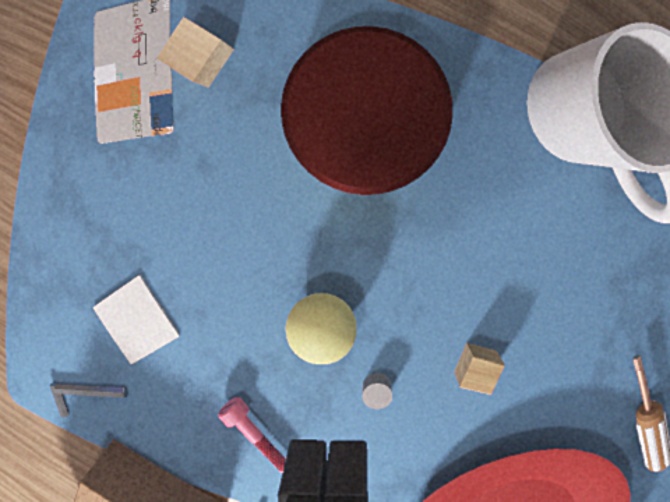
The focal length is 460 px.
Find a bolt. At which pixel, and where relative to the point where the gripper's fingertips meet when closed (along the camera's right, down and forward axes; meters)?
[247, 426], offset (-0.055, 0.047, 0.154)

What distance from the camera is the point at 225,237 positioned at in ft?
0.882

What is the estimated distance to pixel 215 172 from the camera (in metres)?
0.260

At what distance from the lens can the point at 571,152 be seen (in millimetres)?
216

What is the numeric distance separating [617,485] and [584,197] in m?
0.223

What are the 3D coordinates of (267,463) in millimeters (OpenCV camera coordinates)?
(-49, 151, 304)

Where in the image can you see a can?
(366,110)

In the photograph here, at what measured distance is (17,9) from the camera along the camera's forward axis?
242mm

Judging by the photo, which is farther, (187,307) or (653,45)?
(187,307)

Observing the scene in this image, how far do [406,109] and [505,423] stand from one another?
0.216 m

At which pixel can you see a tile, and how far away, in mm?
(136,320), 282 mm

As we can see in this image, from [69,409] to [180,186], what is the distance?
0.670 ft

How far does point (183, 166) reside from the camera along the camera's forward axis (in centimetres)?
26.1

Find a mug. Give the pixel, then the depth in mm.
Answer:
(634,108), 221 mm

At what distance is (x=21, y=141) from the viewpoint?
10.36 inches

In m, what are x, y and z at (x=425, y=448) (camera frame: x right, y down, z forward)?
(0.061, 0.136, 0.294)

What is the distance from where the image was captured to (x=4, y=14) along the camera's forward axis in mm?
243

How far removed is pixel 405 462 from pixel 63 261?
0.895ft

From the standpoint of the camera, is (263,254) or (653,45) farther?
(263,254)

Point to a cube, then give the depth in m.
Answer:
[479, 368], 0.255 m

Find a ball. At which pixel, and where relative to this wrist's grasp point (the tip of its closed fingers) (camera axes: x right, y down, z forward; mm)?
[321,328], offset (-5, -26, 108)

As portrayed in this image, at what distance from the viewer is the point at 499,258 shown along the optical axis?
262 millimetres
